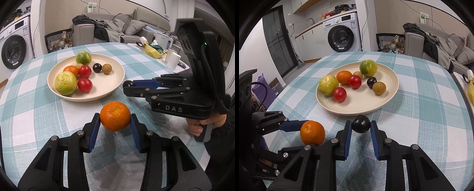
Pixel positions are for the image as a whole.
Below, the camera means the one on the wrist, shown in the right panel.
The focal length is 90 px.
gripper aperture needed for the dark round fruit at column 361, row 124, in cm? approximately 2.4 centimeters
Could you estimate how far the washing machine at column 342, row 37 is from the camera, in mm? approximately 1314 millimeters
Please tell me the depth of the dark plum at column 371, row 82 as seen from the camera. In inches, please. approximately 8.1 inches
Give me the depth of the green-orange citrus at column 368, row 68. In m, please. approximately 0.224 meters
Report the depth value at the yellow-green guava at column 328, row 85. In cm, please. approximately 19.8 centimeters
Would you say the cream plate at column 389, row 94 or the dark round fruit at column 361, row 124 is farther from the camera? the cream plate
